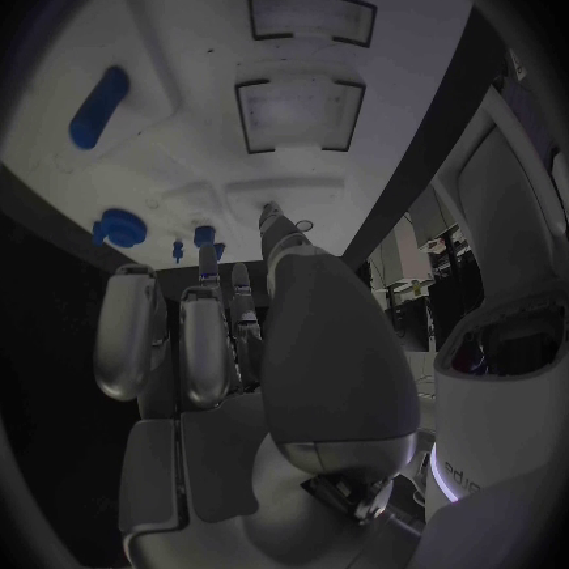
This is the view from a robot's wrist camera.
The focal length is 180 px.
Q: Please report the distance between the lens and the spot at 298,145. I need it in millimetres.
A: 99 mm, roughly.
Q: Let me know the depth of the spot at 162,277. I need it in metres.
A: The spot at 162,277 sits about 0.339 m away.
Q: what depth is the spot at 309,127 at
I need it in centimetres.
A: The spot at 309,127 sits about 8.8 cm away.
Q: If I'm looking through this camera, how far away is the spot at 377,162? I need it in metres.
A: It's 0.129 m away.
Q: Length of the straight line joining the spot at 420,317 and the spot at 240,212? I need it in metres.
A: Close to 1.617 m.
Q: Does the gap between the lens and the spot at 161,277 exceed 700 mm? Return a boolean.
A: false
